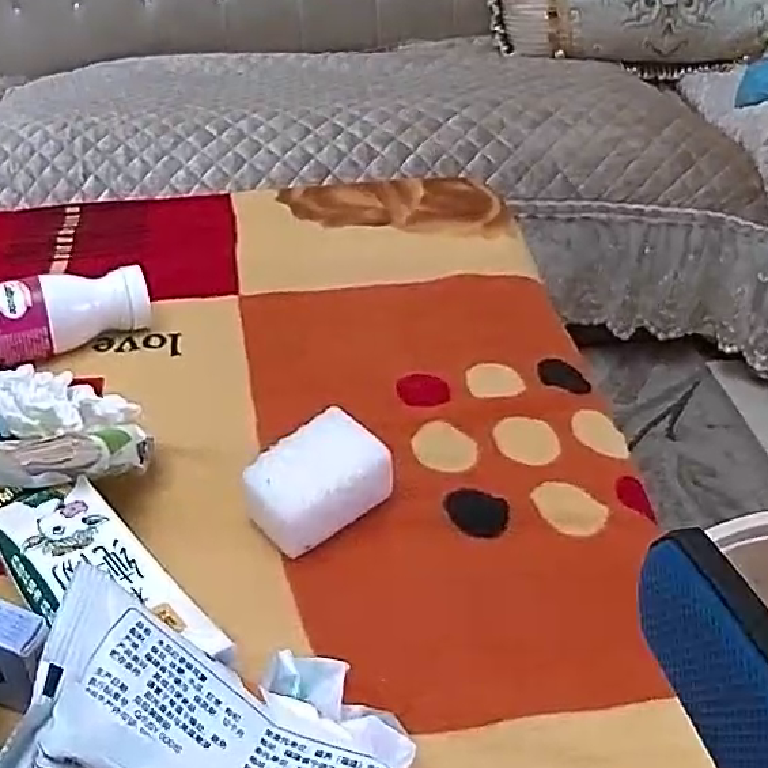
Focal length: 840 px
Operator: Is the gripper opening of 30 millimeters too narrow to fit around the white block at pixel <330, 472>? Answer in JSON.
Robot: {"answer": true}
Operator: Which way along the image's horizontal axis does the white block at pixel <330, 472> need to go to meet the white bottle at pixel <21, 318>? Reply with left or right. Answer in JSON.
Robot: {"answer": "left"}
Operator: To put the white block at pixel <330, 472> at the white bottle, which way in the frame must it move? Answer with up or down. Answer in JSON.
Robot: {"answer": "up"}
